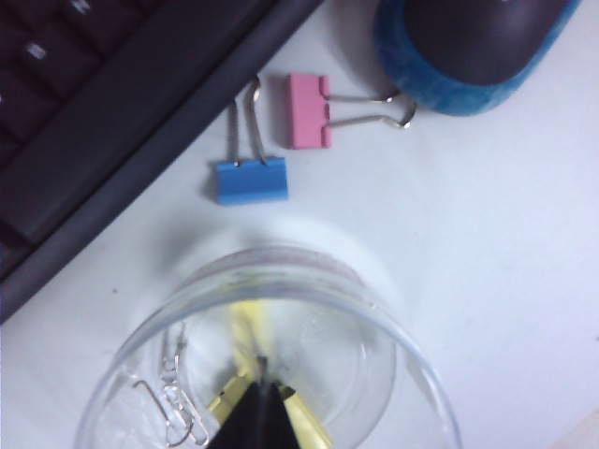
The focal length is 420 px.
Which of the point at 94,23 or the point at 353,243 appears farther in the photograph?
the point at 353,243

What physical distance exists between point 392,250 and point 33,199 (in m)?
0.122

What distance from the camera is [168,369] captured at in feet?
0.539

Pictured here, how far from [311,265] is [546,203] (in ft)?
0.306

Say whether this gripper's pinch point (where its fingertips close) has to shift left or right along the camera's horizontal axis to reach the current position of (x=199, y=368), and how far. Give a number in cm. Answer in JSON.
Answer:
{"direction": "left", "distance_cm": 3.2}

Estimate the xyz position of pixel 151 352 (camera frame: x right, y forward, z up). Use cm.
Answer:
(-6.0, 16.3, -4.8)

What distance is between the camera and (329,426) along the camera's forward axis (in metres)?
0.171

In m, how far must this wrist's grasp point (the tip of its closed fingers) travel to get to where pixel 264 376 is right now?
0.075

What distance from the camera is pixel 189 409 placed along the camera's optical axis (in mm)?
167

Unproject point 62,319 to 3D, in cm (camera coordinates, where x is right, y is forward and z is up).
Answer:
(-9.1, 15.9, -3.5)

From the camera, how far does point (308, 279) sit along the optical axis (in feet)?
0.516

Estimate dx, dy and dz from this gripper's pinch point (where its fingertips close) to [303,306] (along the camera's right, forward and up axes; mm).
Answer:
(8, 69, 7)

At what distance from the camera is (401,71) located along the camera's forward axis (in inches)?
5.53

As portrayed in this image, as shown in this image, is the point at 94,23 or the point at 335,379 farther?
the point at 335,379

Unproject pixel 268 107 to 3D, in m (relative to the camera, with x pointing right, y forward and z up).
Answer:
(-0.014, 0.155, 0.043)

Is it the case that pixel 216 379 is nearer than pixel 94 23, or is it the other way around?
pixel 94 23

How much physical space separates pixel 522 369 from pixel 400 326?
0.179ft

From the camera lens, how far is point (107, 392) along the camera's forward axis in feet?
0.531

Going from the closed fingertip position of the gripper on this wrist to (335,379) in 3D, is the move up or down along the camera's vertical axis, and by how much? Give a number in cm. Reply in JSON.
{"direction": "down", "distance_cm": 2.3}

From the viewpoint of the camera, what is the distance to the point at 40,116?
0.409 ft

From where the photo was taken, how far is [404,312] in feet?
0.546

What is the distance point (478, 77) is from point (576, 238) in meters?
0.082

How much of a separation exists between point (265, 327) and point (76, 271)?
7.2cm

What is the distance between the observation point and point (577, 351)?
0.174 m
